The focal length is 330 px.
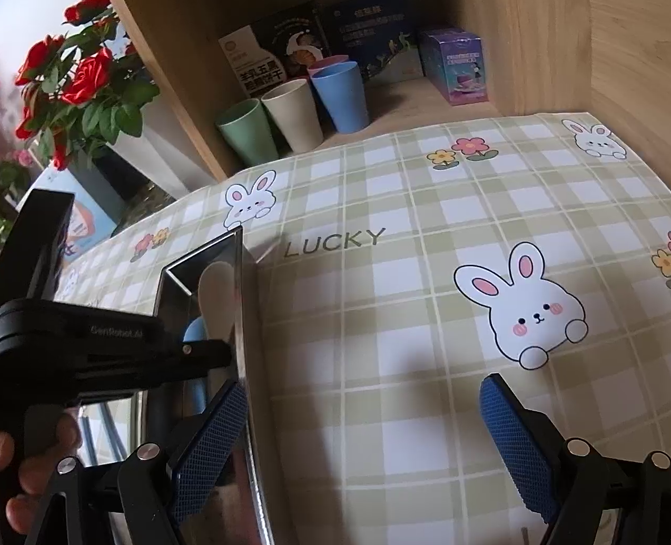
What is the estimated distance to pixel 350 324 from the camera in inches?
8.92

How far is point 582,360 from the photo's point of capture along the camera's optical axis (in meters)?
0.152

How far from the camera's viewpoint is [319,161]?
0.393 m

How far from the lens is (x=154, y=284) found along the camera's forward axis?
0.353m

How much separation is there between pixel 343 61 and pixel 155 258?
0.405 metres

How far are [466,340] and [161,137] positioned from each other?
0.462 meters

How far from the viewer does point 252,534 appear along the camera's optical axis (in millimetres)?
146

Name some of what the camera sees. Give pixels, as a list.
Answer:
- wooden shelf (524,28)

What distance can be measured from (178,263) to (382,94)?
0.478 meters

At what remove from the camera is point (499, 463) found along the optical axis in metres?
0.136

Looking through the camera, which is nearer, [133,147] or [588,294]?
[588,294]

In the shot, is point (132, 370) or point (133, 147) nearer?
point (132, 370)

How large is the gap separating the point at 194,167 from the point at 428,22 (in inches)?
20.01

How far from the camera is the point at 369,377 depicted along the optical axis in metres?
0.196

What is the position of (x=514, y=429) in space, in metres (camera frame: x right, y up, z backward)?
(0.052, -0.046, -0.077)

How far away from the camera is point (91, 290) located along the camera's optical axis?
1.406 ft

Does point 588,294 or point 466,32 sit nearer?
point 588,294

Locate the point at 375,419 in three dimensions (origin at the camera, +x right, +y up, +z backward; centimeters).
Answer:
(2.3, -8.7, -17.7)
